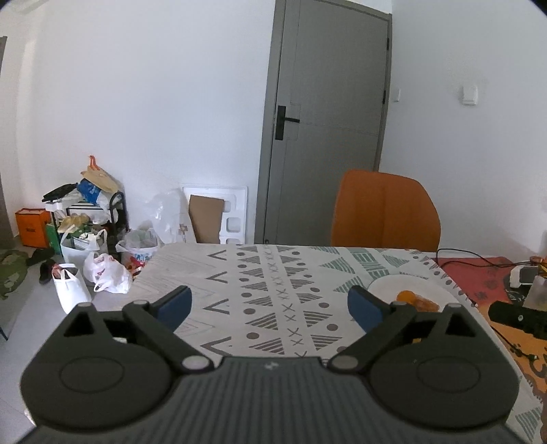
1. Report the depth difference of the surface at <333, 237> with respect to the surface at <297, 305>.
a) 40cm
b) 9cm
c) 19cm
d) 4cm
a
2. Find the depth of the surface at <182, 45>.
a) 63cm
b) 30cm
c) 133cm
d) 14cm
c
3. The surface at <351, 116> is how far from the camera?
a) 163cm
b) 116cm
a
4. Which is farther out, the surface at <248, 73> or the surface at <124, 223>?
a) the surface at <248, 73>
b) the surface at <124, 223>
b
5. Tell me the distance from the camera to the surface at <225, 97>.
a) 292cm
b) 152cm
c) 560cm
b
